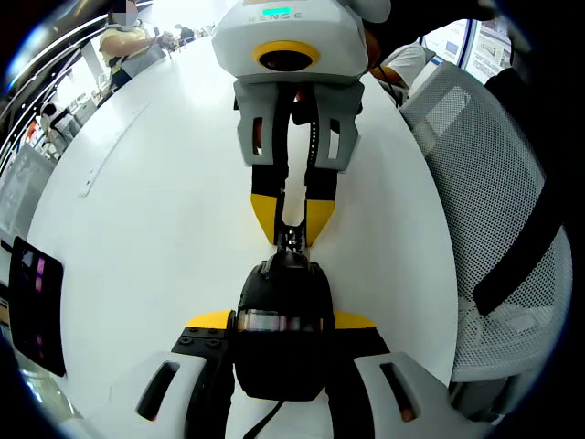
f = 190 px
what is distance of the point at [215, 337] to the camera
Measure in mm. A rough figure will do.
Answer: 74 mm
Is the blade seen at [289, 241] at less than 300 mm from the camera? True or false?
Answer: true
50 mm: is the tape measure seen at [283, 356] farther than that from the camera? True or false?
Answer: true
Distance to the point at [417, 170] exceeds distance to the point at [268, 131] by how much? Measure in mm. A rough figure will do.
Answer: 88 mm
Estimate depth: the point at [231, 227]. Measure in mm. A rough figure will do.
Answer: 188 mm
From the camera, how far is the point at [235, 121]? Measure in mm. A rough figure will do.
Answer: 265 mm
